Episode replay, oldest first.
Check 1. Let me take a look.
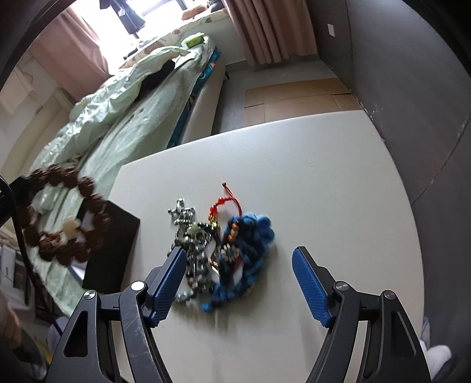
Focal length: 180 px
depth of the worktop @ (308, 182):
165 mm
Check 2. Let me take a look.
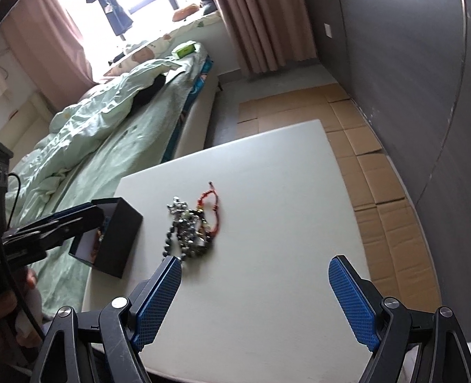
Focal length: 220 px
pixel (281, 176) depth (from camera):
284 mm
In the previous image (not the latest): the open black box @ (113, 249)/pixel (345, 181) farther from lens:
the open black box @ (113, 249)
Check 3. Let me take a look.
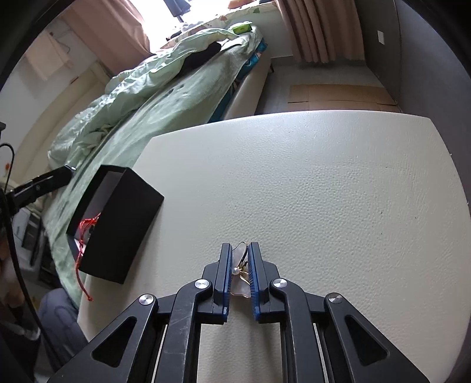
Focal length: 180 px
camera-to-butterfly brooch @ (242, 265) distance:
120 mm
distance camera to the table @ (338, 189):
123 mm
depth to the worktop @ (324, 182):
130 mm
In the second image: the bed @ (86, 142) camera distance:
692 mm
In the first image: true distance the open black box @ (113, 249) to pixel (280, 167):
222 mm
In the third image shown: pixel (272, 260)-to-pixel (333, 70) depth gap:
848 mm
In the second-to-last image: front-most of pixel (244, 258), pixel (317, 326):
pixel (317, 326)
